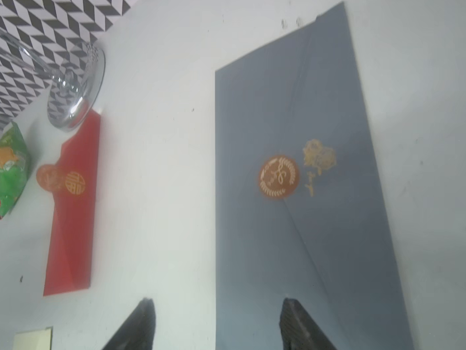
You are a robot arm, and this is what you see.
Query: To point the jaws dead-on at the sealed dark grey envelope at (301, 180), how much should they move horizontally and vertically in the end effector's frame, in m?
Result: right 0.062 m, up 0.023 m
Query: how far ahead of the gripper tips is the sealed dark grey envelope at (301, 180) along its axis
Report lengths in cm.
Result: 6.9 cm
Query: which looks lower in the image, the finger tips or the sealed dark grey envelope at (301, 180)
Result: the finger tips
